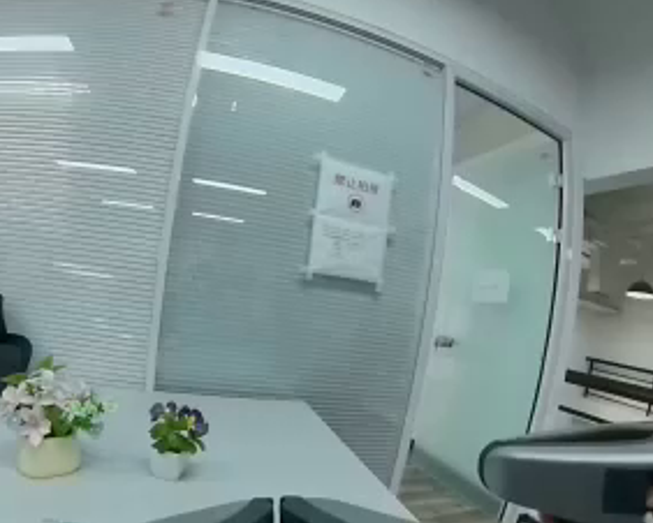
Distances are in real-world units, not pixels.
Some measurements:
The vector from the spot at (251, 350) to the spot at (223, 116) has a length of 0.90 m.
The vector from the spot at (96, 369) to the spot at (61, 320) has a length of 0.21 m.
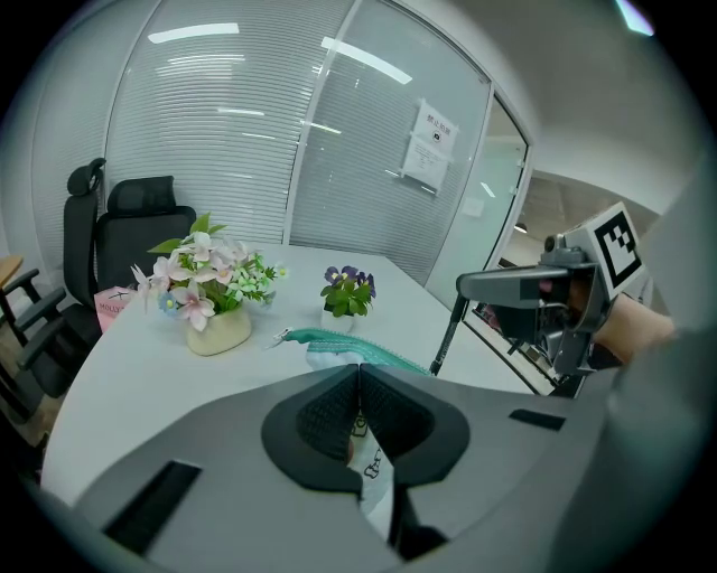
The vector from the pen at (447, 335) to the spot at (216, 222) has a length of 0.94 m.
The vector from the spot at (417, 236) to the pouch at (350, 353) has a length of 1.12 m.
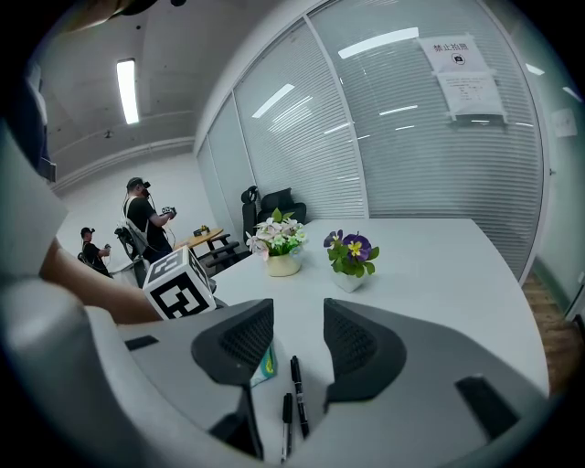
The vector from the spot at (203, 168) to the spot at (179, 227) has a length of 1.39 m.
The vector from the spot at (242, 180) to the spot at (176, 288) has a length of 1.71 m.
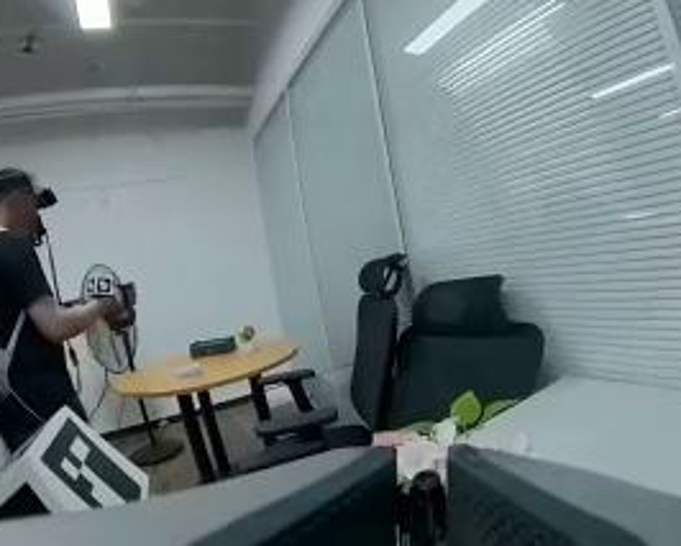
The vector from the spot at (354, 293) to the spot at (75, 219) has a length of 2.69 m.
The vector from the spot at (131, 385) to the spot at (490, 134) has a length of 1.96 m.
